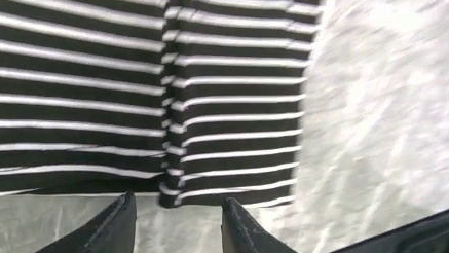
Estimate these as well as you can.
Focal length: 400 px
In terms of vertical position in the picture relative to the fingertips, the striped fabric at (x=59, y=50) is further up.
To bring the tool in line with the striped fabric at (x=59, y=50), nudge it left.
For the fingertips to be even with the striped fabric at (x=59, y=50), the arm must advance 5.2 cm.
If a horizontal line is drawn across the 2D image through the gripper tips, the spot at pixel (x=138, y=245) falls below it.
